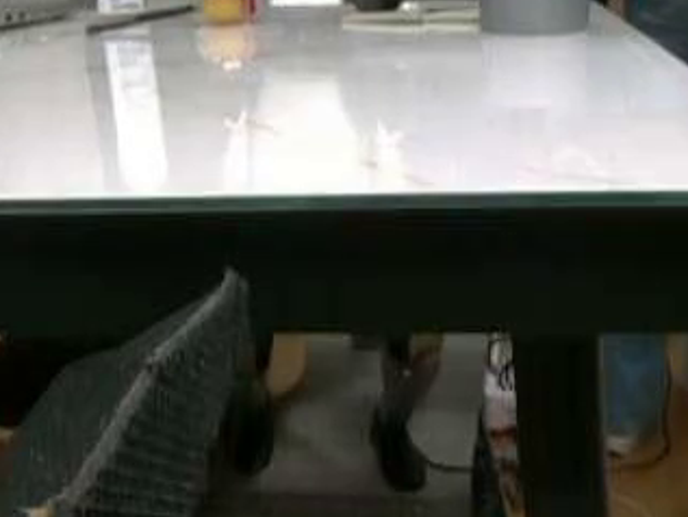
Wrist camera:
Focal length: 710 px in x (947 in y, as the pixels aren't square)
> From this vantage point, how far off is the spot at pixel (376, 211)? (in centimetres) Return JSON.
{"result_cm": 25.6}
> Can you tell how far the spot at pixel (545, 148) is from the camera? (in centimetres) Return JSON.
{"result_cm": 29.1}
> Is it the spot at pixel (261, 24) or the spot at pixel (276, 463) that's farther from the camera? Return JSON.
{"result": "spot at pixel (276, 463)"}
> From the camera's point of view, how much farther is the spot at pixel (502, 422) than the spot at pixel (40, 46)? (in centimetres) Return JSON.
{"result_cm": 88.3}
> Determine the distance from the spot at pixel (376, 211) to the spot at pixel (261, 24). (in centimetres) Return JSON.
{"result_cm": 57.5}
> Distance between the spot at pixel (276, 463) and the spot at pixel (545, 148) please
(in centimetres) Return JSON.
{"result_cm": 122.9}
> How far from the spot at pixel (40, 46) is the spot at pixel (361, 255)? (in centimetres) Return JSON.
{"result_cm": 56.1}
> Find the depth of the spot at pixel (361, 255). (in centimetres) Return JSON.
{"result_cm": 26.3}
